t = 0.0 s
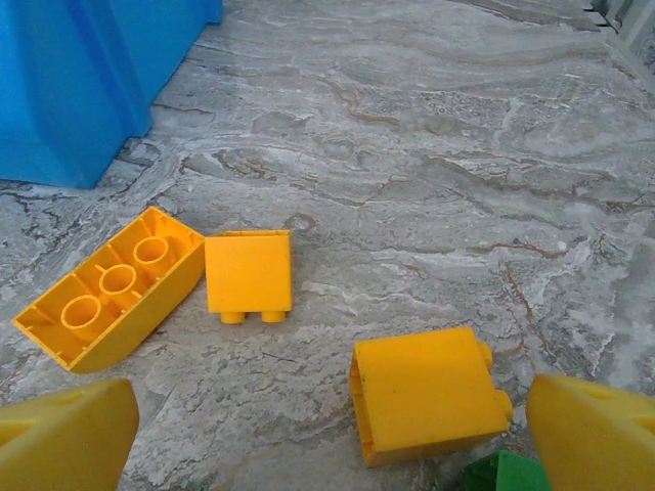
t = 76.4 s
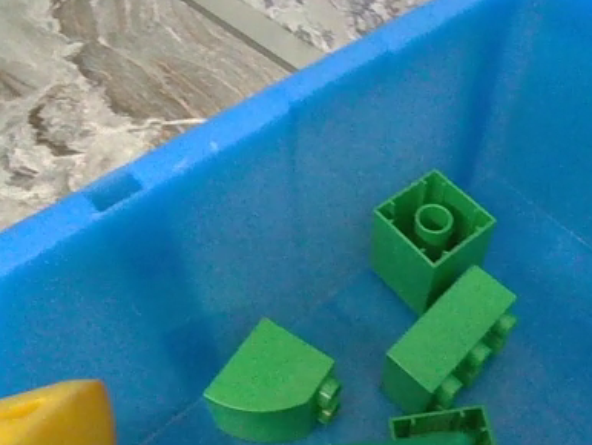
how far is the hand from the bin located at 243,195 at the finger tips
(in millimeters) My estimate: 84 mm.
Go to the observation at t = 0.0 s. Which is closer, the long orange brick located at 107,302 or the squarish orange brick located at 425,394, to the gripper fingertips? The closer one is the squarish orange brick.
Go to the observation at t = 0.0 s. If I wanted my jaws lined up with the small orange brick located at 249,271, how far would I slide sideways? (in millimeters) 30 mm to the left to line up with the small orange brick located at 249,271.
